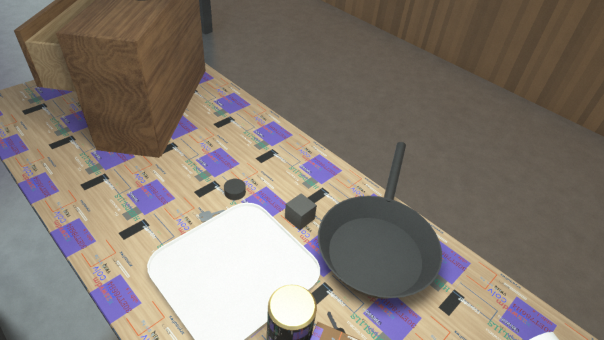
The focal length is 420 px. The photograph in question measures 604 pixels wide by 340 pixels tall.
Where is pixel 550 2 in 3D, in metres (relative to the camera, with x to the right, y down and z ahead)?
(1.406, -0.948, 2.371)

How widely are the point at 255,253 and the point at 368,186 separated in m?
0.319

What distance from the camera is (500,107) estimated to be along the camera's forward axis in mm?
2614

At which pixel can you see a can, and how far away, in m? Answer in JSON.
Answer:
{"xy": [290, 314], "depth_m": 0.617}

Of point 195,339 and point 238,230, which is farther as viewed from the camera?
point 238,230

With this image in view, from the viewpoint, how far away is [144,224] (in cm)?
85.1

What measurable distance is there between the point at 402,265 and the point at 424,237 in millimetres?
78

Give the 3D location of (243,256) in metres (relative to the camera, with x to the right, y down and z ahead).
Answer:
(-0.114, 0.166, 0.811)

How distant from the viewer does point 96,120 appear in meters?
0.936

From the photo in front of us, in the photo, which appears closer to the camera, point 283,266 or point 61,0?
point 283,266

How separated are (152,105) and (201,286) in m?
0.408

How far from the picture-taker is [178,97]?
1.076 metres

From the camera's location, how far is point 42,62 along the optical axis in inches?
34.06

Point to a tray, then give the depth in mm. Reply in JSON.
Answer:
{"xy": [230, 272], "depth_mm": 782}

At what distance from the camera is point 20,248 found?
1.630 metres

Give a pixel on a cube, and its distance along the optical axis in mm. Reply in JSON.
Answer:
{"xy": [300, 211], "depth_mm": 847}

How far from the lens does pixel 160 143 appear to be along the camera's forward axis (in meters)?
0.986

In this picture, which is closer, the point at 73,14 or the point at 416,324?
the point at 416,324

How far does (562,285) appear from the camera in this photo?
1693 mm

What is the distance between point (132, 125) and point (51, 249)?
101.0 cm

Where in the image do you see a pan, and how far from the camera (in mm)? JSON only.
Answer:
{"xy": [380, 243], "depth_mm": 856}
